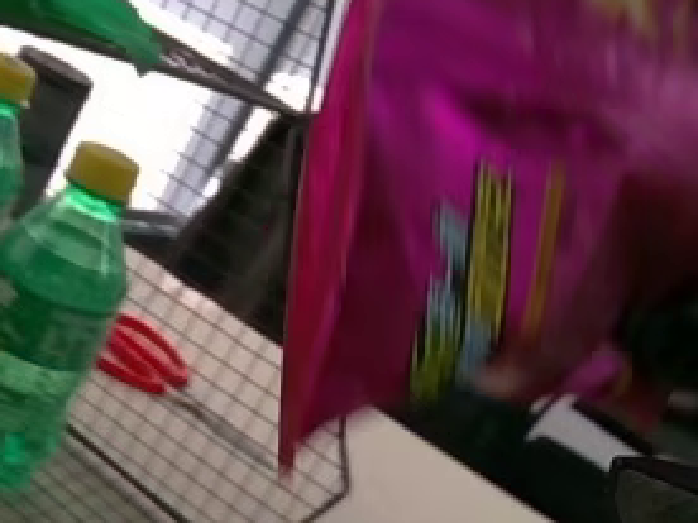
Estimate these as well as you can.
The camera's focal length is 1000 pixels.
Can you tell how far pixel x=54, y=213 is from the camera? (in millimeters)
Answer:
406
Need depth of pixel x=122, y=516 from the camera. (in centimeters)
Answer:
46.6
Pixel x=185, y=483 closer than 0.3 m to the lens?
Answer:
No
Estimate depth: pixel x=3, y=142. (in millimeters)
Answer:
473
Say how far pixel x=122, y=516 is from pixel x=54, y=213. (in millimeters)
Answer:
157
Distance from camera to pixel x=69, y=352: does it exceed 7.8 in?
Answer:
Yes
